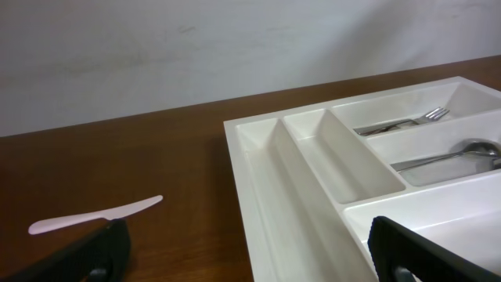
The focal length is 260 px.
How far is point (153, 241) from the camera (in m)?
0.300
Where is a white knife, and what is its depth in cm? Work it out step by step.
Pixel: (45, 225)
Opposite edges: (28, 230), (157, 202)
Apparent size = sqrt((157 - 28)^2 + (230 - 202)^2) = 132 px
True size: about 17.0 cm
Depth = focal length * true size / apparent size = 260 * 17.0 / 132 = 33.5 cm
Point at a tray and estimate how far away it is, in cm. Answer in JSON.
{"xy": [317, 179], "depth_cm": 28.2}
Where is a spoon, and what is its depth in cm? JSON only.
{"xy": [482, 148], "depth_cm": 34.9}
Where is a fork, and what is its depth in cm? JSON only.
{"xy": [434, 114], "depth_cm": 44.9}
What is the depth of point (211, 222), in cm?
31.4
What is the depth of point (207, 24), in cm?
53.5
